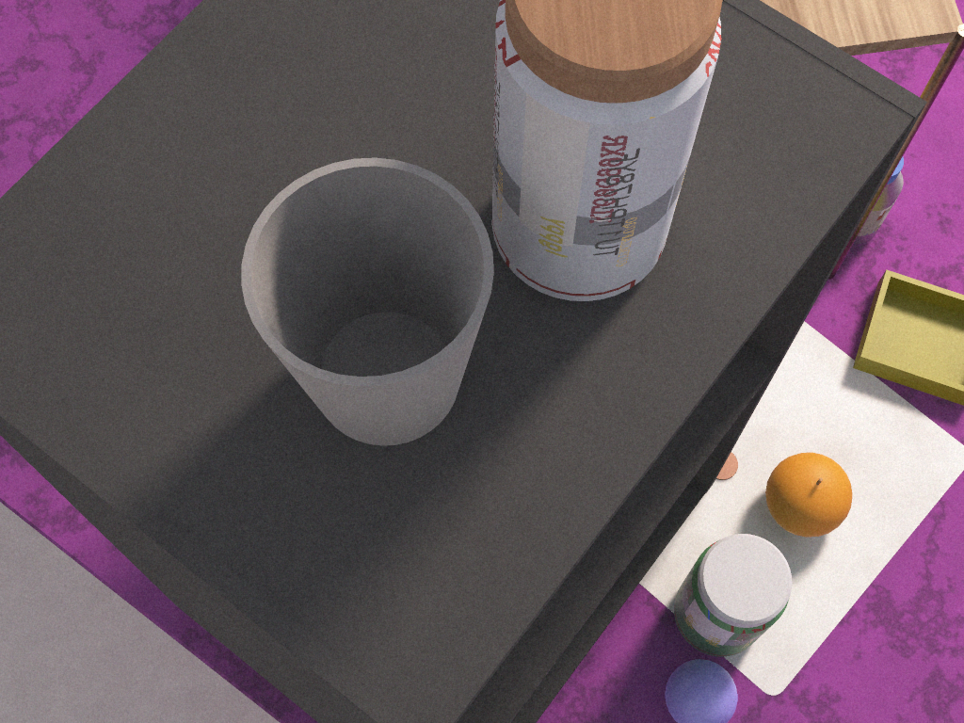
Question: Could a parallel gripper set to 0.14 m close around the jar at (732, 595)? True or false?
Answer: true

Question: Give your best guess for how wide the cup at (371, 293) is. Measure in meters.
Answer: 0.075

